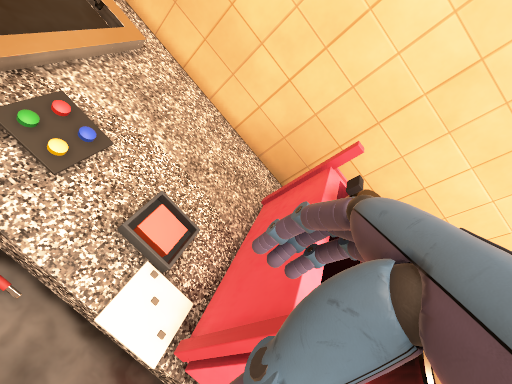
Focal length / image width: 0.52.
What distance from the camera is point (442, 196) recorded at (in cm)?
78.8

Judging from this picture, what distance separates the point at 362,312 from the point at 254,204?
72.1 cm

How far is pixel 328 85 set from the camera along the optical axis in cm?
73.5

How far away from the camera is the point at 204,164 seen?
724mm

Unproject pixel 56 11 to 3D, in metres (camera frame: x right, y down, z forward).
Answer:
(-0.433, -0.391, 0.598)

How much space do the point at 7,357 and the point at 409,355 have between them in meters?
0.499

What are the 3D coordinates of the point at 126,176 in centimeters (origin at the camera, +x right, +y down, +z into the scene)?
(-25.7, -3.1, 54.7)

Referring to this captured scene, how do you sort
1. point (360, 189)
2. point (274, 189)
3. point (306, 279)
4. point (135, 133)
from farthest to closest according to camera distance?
point (274, 189)
point (135, 133)
point (360, 189)
point (306, 279)

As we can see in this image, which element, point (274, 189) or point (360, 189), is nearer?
point (360, 189)

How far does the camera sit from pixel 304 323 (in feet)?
0.285

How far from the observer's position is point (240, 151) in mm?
868

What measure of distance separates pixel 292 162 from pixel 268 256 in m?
0.694

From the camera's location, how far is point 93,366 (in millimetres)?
420

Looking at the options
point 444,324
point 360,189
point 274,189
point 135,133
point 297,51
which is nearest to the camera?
point 444,324

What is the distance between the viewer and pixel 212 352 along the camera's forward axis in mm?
390

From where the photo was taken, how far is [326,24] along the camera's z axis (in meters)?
0.666

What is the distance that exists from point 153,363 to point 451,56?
84.7cm

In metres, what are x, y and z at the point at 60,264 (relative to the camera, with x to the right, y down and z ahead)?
(-0.288, 0.107, 0.406)

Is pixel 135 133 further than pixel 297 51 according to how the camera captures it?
No

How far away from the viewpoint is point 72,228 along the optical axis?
1.439 feet

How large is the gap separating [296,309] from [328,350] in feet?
0.056

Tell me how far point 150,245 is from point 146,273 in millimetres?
51

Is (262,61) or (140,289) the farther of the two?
(262,61)
